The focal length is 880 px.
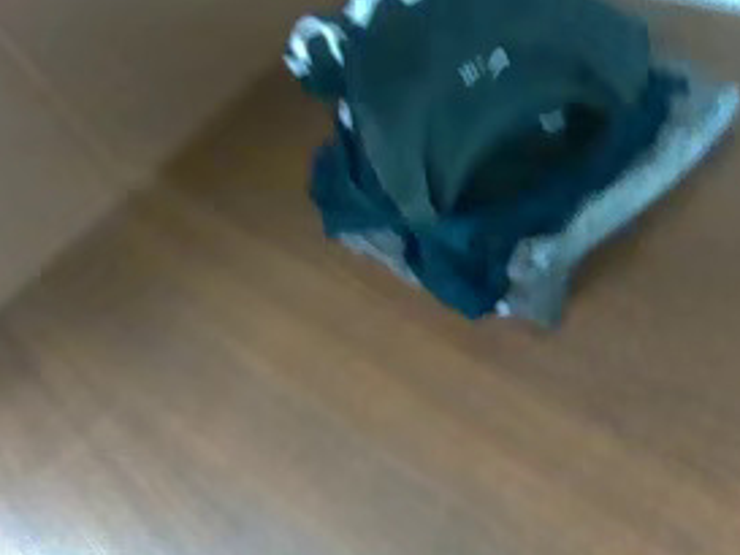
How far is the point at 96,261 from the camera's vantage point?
975mm

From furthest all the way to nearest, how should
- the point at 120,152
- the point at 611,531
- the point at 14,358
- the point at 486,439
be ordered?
the point at 120,152 > the point at 14,358 > the point at 486,439 > the point at 611,531

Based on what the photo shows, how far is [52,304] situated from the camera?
3.139 ft

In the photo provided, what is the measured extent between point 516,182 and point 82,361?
1.482 ft

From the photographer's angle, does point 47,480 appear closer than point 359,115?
No

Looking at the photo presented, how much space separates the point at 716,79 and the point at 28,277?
0.72m

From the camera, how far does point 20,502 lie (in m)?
0.78

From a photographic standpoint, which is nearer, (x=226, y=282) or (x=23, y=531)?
(x=23, y=531)

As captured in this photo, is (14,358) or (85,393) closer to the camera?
(85,393)

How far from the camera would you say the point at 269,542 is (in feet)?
2.07

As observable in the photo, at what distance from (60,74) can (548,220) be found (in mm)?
556

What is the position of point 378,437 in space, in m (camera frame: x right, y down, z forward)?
(0.008, 0.117, 0.648)

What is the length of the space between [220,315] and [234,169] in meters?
0.21

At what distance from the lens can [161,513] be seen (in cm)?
69.9

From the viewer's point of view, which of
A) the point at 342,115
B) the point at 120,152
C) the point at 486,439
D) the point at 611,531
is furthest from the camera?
the point at 120,152

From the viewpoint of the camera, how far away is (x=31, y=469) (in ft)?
2.64

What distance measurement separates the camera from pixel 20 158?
964 millimetres

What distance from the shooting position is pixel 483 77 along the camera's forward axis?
63.1cm

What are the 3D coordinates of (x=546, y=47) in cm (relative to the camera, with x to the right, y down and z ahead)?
(13.0, -16.8, 64.0)

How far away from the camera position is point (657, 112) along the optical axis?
666mm

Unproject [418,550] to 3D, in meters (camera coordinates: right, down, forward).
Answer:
(0.033, 0.178, 0.570)

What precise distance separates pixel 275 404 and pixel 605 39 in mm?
382

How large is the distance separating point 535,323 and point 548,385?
59 millimetres
